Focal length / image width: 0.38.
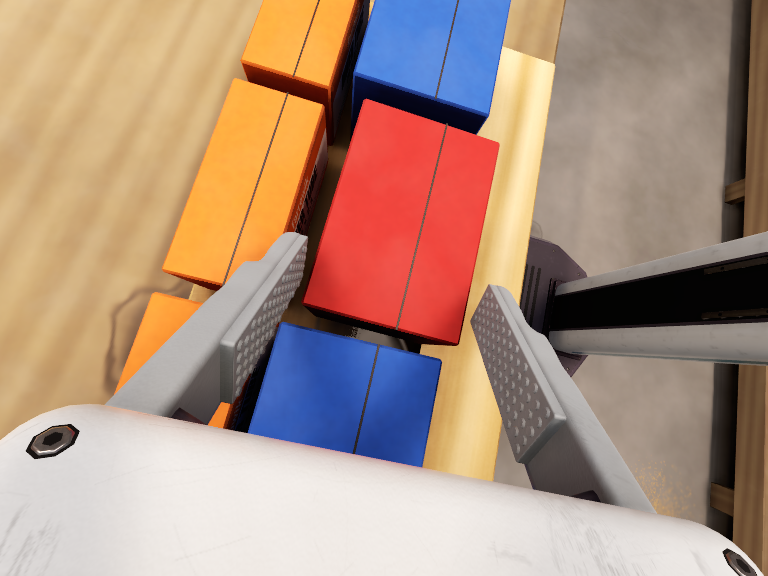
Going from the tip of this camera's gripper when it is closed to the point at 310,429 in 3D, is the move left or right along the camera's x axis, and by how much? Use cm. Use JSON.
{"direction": "left", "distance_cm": 3.6}

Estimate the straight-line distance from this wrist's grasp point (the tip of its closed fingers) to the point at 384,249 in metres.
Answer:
0.014

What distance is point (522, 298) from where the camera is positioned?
0.962m

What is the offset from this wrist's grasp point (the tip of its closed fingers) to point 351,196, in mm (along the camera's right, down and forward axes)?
(-20, -39, 4)

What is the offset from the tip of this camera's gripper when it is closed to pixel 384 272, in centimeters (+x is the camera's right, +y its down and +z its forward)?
(-0.5, -0.2, 0.0)

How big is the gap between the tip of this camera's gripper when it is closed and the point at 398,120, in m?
0.081

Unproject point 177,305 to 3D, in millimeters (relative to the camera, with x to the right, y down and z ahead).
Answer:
(-96, 8, 146)

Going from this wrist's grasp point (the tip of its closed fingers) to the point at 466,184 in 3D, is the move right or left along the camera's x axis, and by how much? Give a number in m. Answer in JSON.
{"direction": "right", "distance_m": 0.037}

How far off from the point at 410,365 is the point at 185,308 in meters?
0.107

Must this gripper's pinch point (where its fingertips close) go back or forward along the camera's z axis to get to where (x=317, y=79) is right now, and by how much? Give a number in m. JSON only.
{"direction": "forward", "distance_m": 0.028}

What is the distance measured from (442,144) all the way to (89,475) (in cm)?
16.9

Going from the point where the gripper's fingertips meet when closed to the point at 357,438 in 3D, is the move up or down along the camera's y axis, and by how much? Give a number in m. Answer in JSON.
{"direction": "down", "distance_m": 0.069}

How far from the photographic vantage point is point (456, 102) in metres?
0.167

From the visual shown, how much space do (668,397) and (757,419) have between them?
0.234m

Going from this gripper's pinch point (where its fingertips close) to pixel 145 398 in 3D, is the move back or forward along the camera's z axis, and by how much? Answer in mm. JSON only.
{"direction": "back", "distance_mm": 90}

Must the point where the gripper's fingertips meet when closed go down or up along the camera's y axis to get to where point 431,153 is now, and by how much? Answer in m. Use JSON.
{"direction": "up", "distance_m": 0.063}

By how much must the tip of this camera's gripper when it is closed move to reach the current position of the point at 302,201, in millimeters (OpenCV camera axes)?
(-50, -43, 30)

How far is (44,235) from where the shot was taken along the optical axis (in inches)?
8.70

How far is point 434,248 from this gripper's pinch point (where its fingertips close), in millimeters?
25

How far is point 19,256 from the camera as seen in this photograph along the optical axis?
0.711ft
